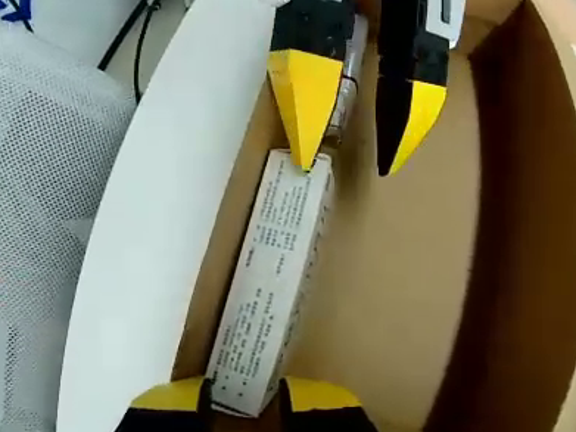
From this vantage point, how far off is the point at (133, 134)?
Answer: ~9.5 in
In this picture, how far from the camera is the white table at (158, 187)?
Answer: ~8.7 in
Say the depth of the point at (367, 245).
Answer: ~7.2 in
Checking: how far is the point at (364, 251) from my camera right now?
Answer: ~7.2 in
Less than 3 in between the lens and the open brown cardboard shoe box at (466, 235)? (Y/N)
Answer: N
